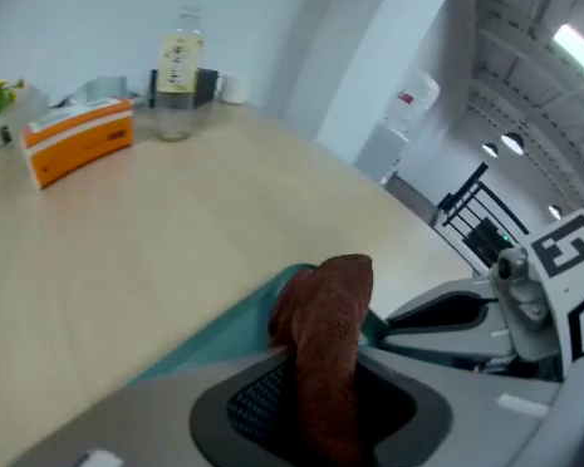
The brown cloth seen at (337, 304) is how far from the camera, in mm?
around 90mm

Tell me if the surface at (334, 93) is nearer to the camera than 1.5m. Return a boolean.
true

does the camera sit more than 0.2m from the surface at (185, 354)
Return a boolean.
false

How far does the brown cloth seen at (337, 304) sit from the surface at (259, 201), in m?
around 0.183m

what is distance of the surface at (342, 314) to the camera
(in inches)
around 3.4in

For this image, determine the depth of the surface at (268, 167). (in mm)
around 317mm

